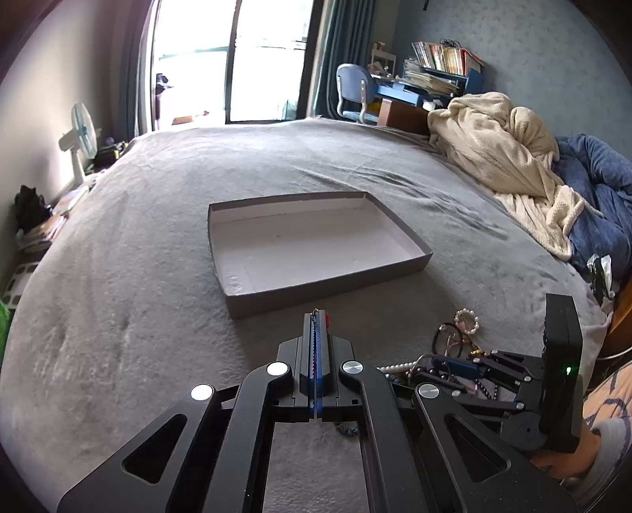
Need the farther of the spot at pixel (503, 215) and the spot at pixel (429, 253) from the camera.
spot at pixel (503, 215)
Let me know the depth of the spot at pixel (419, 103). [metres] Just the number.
1.218
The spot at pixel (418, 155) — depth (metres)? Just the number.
0.950
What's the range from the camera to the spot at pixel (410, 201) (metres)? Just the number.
0.533
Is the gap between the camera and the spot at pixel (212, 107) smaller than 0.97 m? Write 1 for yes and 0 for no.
0
